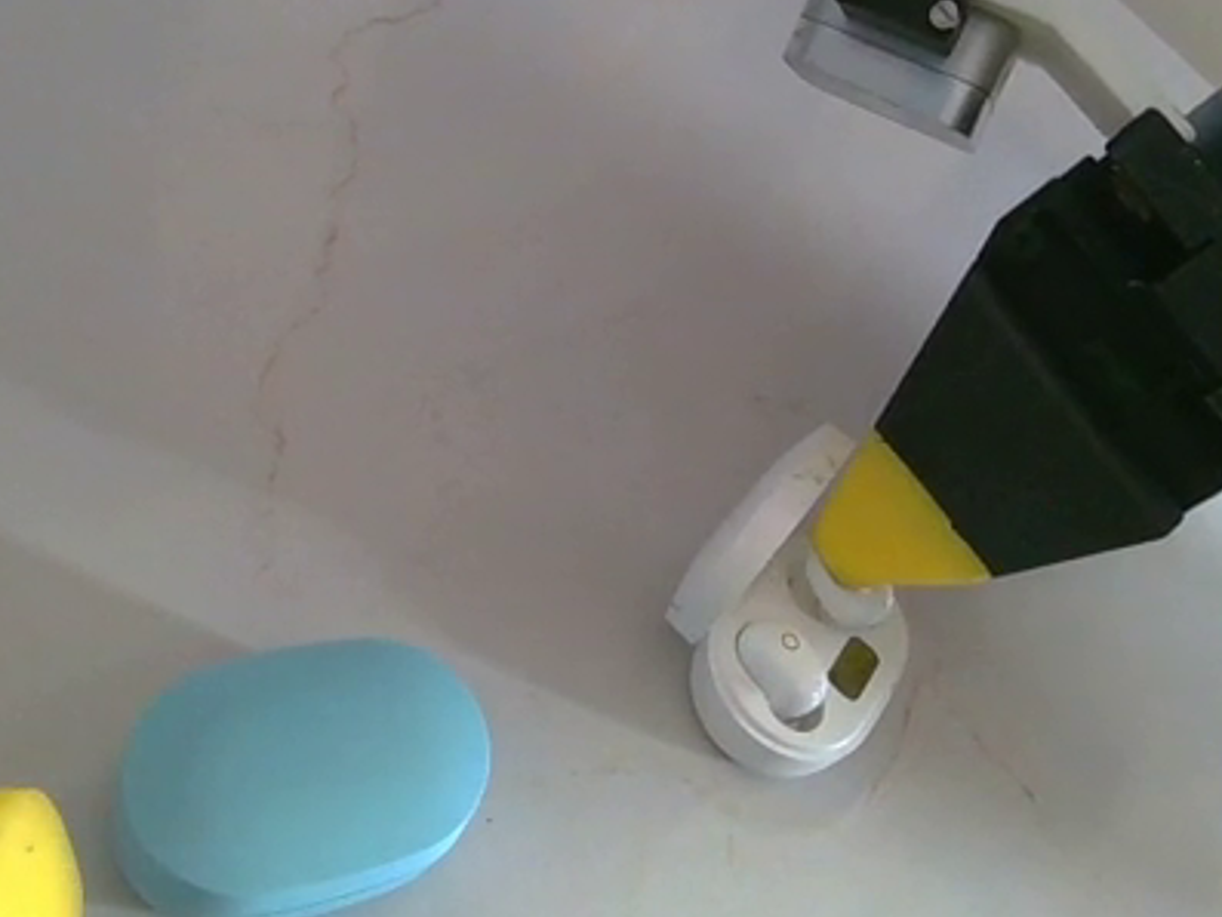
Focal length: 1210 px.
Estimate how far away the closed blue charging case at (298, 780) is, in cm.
18.6
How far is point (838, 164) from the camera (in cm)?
42.0
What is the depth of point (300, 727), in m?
0.194
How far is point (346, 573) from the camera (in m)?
0.244
